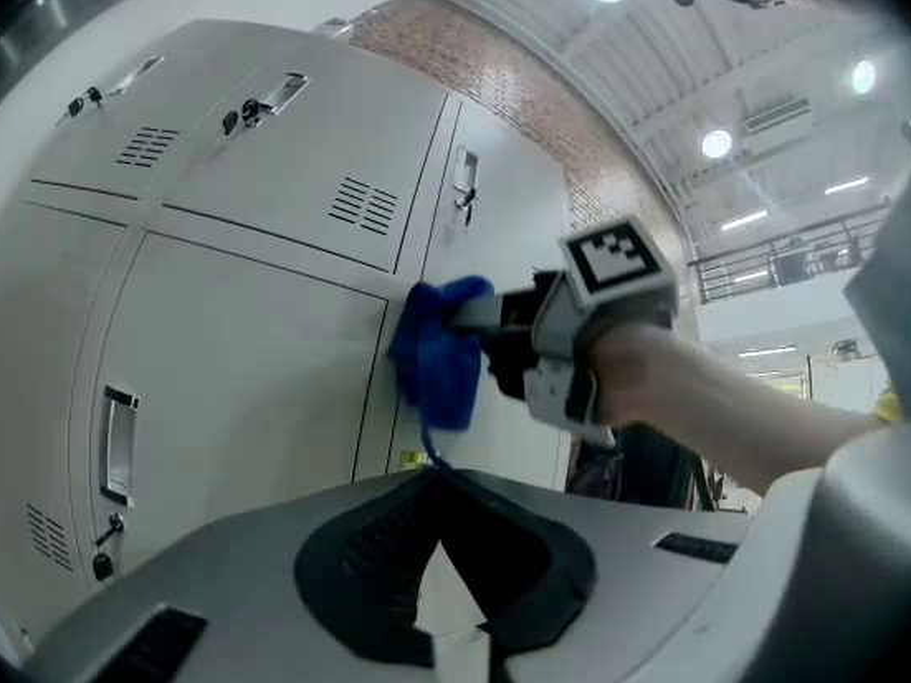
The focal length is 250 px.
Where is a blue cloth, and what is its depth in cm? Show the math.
Pixel: (438, 362)
Edge pixels: (394, 361), (479, 374)
Size in the image = sqrt((479 - 394)^2 + (374 - 361)^2) = 86 px
Actual size ≈ 8.0 cm
Depth = focal length * actual size / size in the image = 250 * 8.0 / 86 = 23.3 cm
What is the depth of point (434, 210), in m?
0.292
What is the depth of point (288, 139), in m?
0.215
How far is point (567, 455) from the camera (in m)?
0.345
